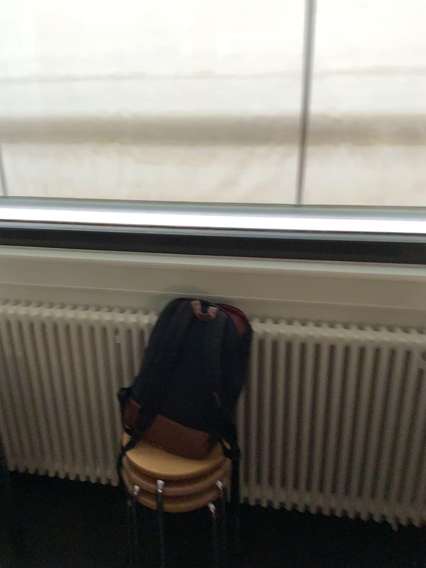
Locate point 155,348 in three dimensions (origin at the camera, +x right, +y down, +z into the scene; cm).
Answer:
(-17, 21, 142)

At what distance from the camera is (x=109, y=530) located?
5.94 ft

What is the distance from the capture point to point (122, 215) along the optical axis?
5.75 ft

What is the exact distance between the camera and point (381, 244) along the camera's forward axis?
158 cm

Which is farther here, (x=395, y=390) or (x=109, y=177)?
(x=109, y=177)

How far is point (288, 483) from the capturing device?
1785mm

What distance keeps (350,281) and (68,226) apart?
1.00 meters

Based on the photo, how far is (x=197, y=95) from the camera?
65.2 inches

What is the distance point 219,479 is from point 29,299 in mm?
960

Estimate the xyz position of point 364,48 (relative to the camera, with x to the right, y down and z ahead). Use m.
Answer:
(0.48, -0.72, 1.50)

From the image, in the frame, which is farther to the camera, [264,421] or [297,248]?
[264,421]

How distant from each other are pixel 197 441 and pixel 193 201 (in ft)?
2.86

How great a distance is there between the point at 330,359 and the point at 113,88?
4.04 feet

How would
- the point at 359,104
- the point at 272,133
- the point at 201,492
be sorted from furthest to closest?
1. the point at 272,133
2. the point at 359,104
3. the point at 201,492

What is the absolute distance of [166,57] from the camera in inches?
64.5

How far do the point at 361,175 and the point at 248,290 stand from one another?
58 cm

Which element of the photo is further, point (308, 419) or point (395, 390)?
point (308, 419)

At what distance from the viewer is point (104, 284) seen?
1.68 meters

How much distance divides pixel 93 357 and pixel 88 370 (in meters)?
0.06

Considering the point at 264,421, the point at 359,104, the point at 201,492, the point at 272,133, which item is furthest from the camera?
the point at 264,421

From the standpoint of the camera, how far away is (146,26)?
1.61 meters

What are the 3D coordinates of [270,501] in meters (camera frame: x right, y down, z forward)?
(0.23, 0.86, 1.83)

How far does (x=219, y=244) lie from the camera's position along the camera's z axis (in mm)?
1614
